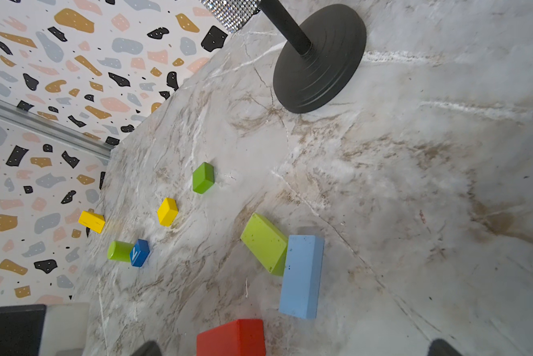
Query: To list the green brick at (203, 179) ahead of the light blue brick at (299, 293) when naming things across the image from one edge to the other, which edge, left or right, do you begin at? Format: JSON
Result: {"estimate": "left"}
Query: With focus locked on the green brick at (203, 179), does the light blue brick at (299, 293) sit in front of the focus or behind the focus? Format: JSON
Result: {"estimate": "in front of the focus"}
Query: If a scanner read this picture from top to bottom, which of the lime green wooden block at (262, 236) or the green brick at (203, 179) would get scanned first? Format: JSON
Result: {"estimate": "the green brick"}
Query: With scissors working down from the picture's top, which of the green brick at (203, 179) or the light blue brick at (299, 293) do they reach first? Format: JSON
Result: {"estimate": "the green brick"}
